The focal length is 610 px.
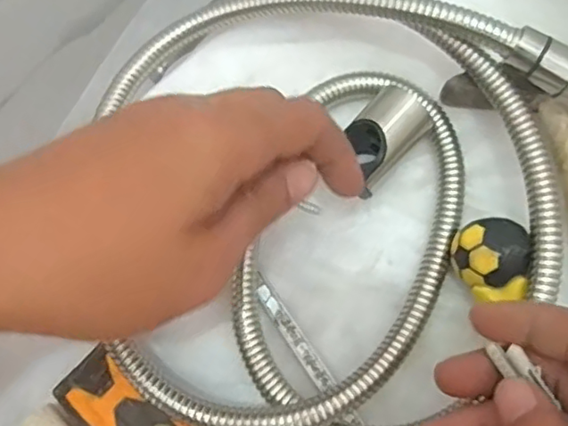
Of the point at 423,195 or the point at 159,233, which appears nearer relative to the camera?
the point at 159,233

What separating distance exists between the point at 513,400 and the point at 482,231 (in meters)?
0.081

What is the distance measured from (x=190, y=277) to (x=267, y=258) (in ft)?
0.367

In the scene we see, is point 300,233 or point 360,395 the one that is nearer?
point 360,395

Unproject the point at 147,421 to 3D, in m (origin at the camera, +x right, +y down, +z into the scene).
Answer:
(-0.062, 0.095, 0.279)

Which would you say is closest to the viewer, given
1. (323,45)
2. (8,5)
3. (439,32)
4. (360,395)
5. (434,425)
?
(434,425)

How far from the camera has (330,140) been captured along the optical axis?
0.768 ft

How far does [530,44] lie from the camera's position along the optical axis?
0.901ft

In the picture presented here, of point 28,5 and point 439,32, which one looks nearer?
point 439,32

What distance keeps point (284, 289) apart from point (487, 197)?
0.113m

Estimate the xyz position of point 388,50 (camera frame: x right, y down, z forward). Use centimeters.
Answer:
(5.7, -8.9, 33.0)

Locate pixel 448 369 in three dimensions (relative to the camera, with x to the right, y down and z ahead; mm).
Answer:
(66, 62, 244)

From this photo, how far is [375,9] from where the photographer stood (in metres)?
0.300

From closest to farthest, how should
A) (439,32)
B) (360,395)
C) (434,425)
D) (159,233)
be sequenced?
1. (159,233)
2. (434,425)
3. (360,395)
4. (439,32)

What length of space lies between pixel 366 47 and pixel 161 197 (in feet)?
0.629

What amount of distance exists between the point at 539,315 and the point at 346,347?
0.098m

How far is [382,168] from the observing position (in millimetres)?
293

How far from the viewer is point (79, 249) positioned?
0.565ft

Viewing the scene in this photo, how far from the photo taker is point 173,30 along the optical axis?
1.056 feet

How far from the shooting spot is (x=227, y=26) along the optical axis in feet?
1.078

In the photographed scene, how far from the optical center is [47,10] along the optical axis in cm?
56.8

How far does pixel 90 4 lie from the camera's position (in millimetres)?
600

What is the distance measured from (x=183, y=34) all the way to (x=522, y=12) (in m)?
0.183
